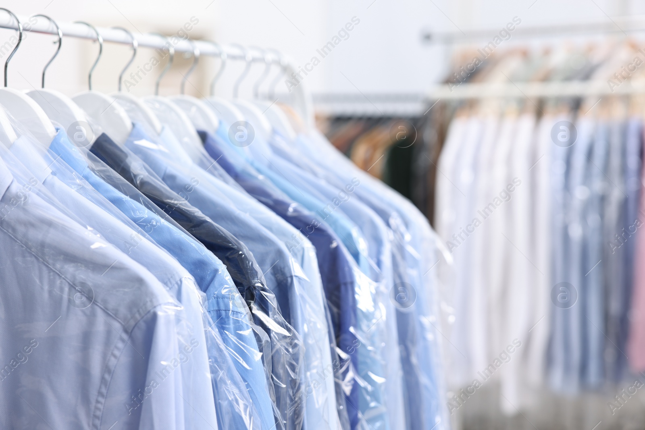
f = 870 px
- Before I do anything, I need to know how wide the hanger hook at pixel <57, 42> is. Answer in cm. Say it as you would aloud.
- four centimetres
